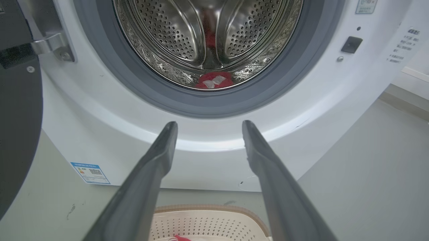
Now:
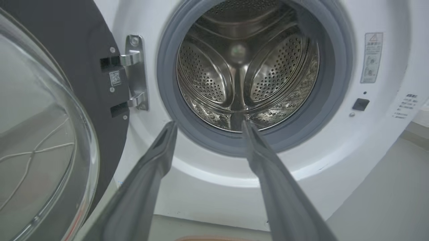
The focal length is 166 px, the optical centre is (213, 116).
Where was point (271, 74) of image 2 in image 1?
[248, 23]
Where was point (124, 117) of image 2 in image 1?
[29, 69]
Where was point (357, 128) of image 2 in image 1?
[344, 76]
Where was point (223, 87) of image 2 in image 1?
[193, 40]
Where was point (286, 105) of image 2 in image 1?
[264, 60]
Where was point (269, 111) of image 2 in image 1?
[245, 68]
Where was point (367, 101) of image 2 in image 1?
[360, 40]
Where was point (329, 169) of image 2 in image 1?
[308, 127]
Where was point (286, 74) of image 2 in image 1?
[264, 23]
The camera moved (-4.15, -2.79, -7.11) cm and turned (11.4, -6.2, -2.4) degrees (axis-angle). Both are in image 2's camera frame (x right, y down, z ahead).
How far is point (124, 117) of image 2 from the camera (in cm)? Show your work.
Same point in image 1: (29, 69)
Lens distortion: too large to triangulate
Depth by eye ≈ 29.0 cm
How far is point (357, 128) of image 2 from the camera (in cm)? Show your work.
Same point in image 1: (344, 76)
Lens distortion: too large to triangulate
Depth by eye ≈ 32.0 cm
